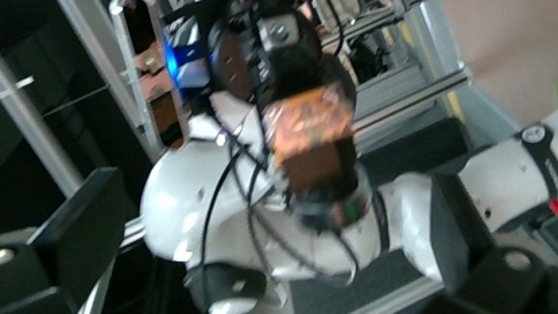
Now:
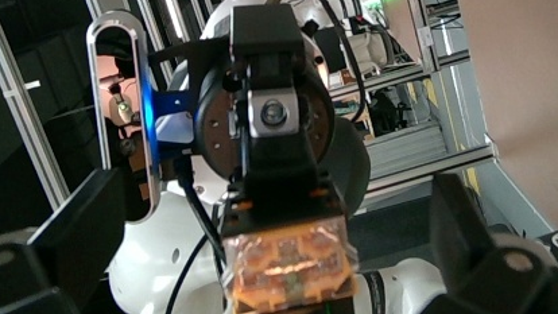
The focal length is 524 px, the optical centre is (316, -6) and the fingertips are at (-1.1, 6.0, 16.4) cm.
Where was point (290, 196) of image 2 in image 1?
[301, 84]
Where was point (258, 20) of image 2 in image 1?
out of view
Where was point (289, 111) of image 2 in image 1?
[290, 28]
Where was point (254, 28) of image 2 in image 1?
out of view
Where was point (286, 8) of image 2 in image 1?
out of view
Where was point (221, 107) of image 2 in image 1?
[232, 46]
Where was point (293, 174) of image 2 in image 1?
[300, 69]
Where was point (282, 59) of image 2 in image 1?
out of view
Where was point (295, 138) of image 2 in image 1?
[297, 46]
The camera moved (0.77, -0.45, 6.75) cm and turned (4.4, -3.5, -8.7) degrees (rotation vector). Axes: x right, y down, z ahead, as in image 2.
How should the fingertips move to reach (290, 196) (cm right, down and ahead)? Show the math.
In image 1: (301, 84)
Lens distortion: small
Corrected for the turn = (301, 84) rotated by (-4.4, 3.5, 8.7) degrees = (316, 125)
Disparity in y = 125 − 196 = -71 px
Pixels from centre = 125 − (-6) = 131 px
Depth = (focal length × move down − pixels from centre × move ahead) ÷ disparity = (524 × (-0.45) − 131 × 6.75) ÷ (-71) = (-235.8 − 884.25) ÷ (-71) = -1120.05 ÷ (-71) = 15.8 cm
Right of the camera = (x − centre x) × depth ÷ focal length = (290 − 316) × 15.8 ÷ 524 = -0.8 cm
Down from the camera = (y − centre y) × depth ÷ focal length = (196 − (-6)) × 15.8 ÷ 524 = 6.1 cm
Offset = (right, down, depth) − fingertips = (-0.8, 6.1, 15.8) − (-1.1, 6.0, 16.4) = (0.3, 0.1, -0.6) cm
If I closed now, would that point be between the fingertips? yes
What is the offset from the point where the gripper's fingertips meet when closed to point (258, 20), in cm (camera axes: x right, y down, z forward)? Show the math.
In image 1: out of view, so can't triangulate
Depth by eye ≈ 22.5 cm
Right of the camera = (x − centre x) × depth ÷ focal length = (258 − 316) × 22.5 ÷ 524 = -2.5 cm
Down from the camera = (y − centre y) × depth ÷ focal length = (20 − (-6)) × 22.5 ÷ 524 = 1.1 cm
Offset = (right, down, depth) − fingertips = (-2.5, 1.1, 22.5) − (-1.1, 6.0, 16.4) = (-1.4, -4.9, 6.1) cm
If I closed now, would that point be between the fingertips? no
